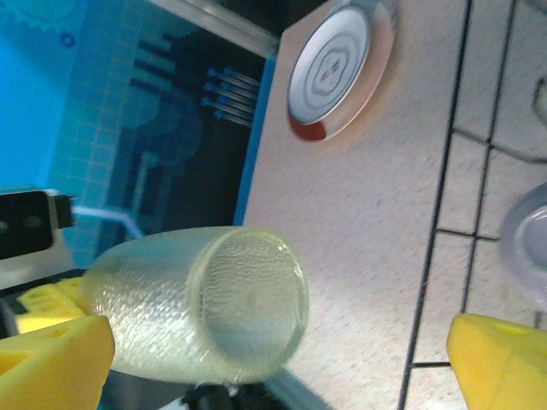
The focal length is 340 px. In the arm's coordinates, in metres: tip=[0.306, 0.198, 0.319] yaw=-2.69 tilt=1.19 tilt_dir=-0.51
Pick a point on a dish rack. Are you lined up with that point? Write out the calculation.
Dish rack: at (491, 145)
Where the gripper would land if lowered straight down: right of the image
Offset right in the image ≈ -0.033 m
Offset up in the image ≈ 0.193 m
Image right, in the arm's axes = (cos(yaw), sin(yaw)) = (cos(-2.69), sin(-2.69)) = (-0.900, -0.436)
Image up, in the arm's axes = (-sin(yaw), cos(yaw)) = (0.436, -0.900)
Move = offset right × image right + offset up × image up = -0.033 × (-0.900, -0.436) + 0.193 × (0.436, -0.900) = (0.114, -0.159) m
New position = tip + move = (0.306, 0.198) + (0.114, -0.159) = (0.420, 0.039) m
Length of the move = √(0.114² + (-0.159)²) = 0.196 m
Lined up (within 0.02 m)? 0.196 ≥ 0.02, so no
